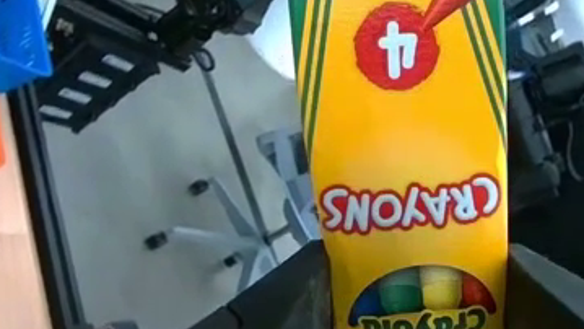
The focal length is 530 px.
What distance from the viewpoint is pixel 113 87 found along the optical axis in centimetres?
81.4

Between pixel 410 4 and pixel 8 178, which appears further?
pixel 8 178

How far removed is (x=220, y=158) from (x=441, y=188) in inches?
92.57

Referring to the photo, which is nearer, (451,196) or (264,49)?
(451,196)

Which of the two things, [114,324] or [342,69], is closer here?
[342,69]

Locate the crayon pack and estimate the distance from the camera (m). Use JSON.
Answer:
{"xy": [405, 119], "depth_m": 0.092}

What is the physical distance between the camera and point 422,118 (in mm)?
91

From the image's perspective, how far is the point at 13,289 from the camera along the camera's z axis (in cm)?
46.3

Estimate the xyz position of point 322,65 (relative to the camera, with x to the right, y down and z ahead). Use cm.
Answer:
(0.6, -1.7, 9.4)

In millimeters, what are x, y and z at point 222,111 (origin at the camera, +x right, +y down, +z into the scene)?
(-332, -259, 2669)

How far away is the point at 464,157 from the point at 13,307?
458 mm

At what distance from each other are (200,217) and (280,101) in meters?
1.374

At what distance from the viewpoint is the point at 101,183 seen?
1791 millimetres

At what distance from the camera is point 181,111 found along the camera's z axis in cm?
239.1

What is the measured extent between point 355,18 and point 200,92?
2.591 meters

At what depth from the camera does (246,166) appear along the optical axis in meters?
2.560

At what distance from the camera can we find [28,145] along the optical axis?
54.6 centimetres

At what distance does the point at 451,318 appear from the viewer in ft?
0.313
